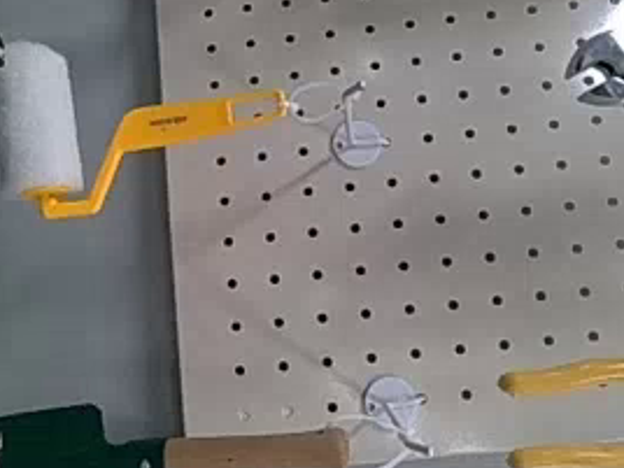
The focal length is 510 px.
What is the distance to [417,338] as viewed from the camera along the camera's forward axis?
0.34m

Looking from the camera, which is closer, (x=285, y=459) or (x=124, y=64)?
(x=285, y=459)

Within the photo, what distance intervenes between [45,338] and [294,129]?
241 millimetres

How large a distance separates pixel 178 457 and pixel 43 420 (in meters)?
0.07

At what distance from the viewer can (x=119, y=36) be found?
397 millimetres

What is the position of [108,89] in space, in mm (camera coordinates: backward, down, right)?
(-389, -116, -163)

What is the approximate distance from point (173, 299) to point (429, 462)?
0.21 m

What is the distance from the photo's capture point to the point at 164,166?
381mm

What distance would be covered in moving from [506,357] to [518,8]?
24.8cm

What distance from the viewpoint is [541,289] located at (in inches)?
13.85

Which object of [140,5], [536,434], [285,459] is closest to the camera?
[285,459]

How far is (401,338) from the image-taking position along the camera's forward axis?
339mm

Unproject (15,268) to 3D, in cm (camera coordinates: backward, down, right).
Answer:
(-36.1, 2.7, -22.8)

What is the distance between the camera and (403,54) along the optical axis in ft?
1.23

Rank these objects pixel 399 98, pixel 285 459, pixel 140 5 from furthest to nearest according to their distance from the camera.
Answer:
pixel 140 5 > pixel 399 98 > pixel 285 459

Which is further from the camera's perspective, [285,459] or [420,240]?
[420,240]

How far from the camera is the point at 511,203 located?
1.183 ft

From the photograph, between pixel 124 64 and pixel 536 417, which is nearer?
pixel 536 417

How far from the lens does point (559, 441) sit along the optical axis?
0.34 meters

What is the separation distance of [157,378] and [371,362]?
0.503ft

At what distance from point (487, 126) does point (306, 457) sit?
0.838 ft

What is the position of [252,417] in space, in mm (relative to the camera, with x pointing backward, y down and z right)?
(-323, 121, -39)

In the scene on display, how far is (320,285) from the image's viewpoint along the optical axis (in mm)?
342
